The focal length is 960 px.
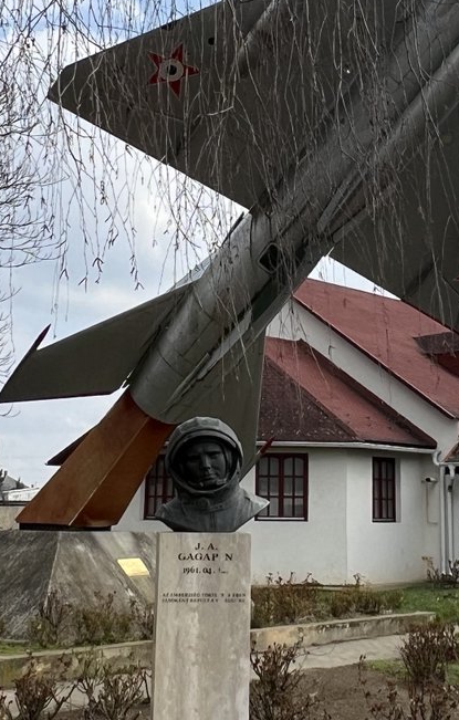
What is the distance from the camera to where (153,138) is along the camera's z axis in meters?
3.56

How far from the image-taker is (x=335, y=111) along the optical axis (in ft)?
12.4

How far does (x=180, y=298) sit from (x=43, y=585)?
4.20 metres

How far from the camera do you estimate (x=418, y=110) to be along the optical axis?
5.27 metres

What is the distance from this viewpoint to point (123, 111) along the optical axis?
3.85 m

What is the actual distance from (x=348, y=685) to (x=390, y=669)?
0.98m

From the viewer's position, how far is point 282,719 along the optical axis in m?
6.76

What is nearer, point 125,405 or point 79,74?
point 79,74

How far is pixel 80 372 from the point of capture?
35.4 ft

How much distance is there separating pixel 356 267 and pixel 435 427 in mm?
15362

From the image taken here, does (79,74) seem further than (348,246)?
No

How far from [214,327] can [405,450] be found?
1366 centimetres

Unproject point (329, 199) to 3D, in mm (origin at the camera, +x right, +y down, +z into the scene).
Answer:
(436, -702, 4217)

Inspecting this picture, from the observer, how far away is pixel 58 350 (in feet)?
36.0

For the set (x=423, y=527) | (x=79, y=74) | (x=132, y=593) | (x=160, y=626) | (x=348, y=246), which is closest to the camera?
(x=79, y=74)

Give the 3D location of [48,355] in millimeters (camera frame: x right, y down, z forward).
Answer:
(-2088, -50, 11007)

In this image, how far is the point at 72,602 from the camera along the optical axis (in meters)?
11.5

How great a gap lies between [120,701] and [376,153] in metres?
4.58

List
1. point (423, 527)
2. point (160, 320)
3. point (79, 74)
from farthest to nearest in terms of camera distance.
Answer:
point (423, 527) > point (160, 320) > point (79, 74)

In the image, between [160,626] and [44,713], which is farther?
[44,713]

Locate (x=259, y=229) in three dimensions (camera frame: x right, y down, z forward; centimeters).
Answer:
(14, -61, 450)

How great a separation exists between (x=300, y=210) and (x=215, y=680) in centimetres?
273

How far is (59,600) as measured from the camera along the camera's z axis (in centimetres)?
1131
